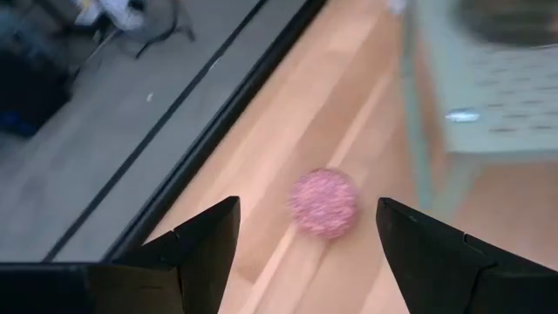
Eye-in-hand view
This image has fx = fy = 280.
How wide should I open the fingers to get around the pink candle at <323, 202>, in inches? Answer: About 2.3 inches.
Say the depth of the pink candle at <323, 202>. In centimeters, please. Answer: That's 25.1 centimeters.
